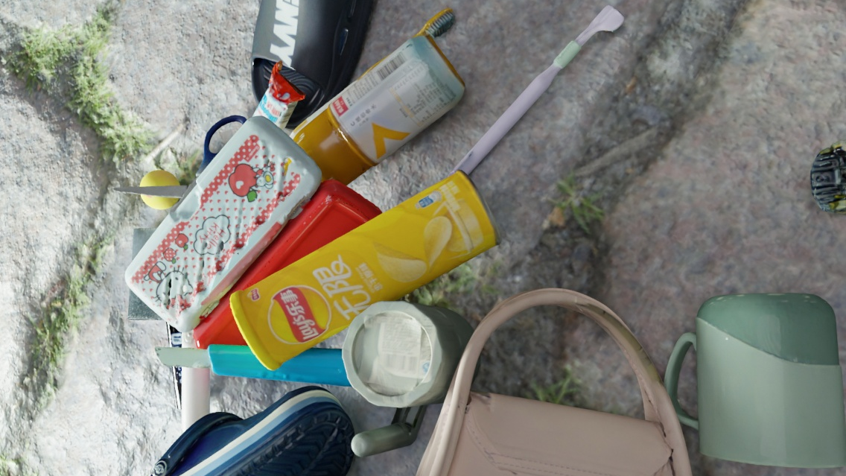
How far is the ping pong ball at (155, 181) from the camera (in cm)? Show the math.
Opposite edges: (138, 183), (180, 183)
Physical span across the line of sight ≈ 4.2 cm
Span in the image = 180 - 138 = 42 px
Focal length ≈ 680 px
Distance = focal length × physical span / span in the image = 680 × 4.2 / 42 = 68.0 cm
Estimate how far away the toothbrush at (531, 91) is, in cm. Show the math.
Opposite edges: (458, 170), (618, 10)
Physical span across the line of sight ≈ 18.8 cm
Span in the image = √((618 - 458)² + (170 - 10)²) = 226 px
Distance = focal length × physical span / span in the image = 680 × 18.8 / 226 = 56.6 cm
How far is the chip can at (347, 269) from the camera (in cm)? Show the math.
Opposite edges: (242, 338), (483, 206)
Physical span across the line of sight ≈ 22.2 cm
Span in the image = √((483 - 242)² + (338 - 206)²) = 275 px
Distance = focal length × physical span / span in the image = 680 × 22.2 / 275 = 54.9 cm
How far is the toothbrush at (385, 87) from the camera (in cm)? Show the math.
Opposite edges: (294, 140), (453, 13)
Physical span across the line of sight ≈ 18.6 cm
Span in the image = √((453 - 294)² + (140 - 13)²) = 203 px
Distance = focal length × physical span / span in the image = 680 × 18.6 / 203 = 62.3 cm
